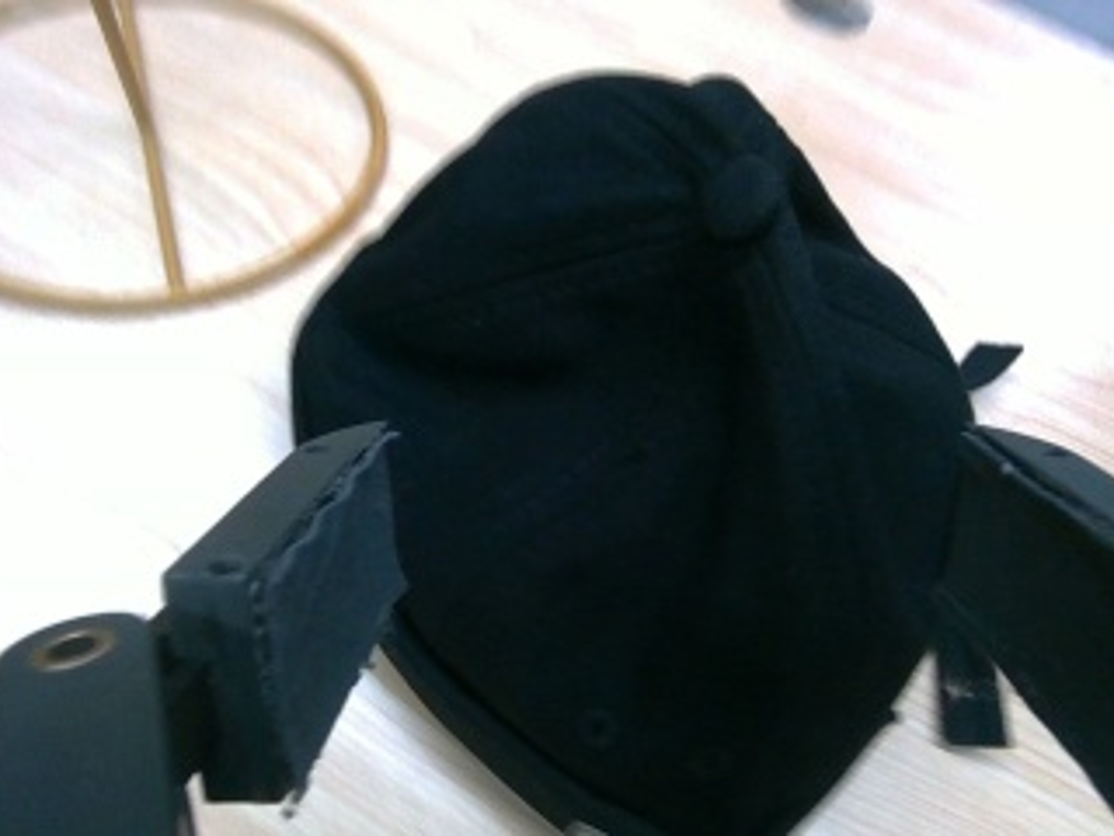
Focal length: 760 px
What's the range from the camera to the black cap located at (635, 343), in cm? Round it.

about 16 cm

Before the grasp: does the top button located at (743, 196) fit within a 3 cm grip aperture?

yes

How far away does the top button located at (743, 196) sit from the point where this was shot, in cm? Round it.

about 14 cm

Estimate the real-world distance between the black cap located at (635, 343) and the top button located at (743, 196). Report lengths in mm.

about 37 mm

